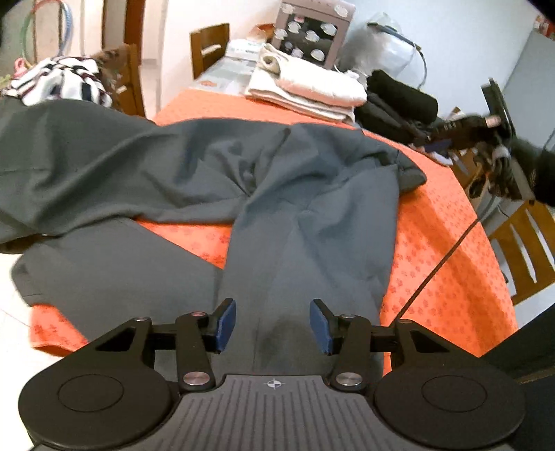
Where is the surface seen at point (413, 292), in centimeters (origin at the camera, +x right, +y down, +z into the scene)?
(19.6, 7.4, 32.0)

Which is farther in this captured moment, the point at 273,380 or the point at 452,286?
the point at 452,286

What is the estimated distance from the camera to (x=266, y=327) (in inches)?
9.26

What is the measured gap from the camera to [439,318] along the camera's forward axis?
11.93 inches

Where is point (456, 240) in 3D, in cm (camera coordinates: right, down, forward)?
(36.7, 0.2, 42.6)

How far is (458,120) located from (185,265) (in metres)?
0.430

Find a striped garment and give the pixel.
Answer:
[62,82]

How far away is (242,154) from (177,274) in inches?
8.53

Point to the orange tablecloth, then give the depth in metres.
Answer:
(444, 250), 0.397 metres

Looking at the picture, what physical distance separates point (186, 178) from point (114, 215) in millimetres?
104

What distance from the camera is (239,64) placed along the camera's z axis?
0.757m

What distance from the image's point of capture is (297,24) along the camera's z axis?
738 millimetres

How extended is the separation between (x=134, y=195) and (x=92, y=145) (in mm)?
85

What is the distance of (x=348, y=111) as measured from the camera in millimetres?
573

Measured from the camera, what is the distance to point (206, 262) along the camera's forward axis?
27.0 cm

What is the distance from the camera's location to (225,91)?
572mm

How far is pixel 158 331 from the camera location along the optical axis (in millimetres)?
88

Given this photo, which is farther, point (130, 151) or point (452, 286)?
point (452, 286)

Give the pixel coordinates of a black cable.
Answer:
(437, 266)

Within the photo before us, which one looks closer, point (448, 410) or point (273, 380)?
point (448, 410)
